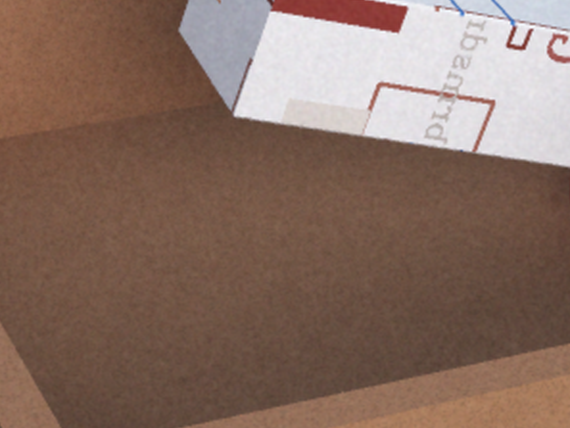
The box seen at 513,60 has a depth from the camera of 578 millimeters.
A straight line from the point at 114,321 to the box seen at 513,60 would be 134 millimeters long.
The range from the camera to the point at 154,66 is 734 millimeters.
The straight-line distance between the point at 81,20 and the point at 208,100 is 55 millimeters.
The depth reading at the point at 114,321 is 625 millimeters.
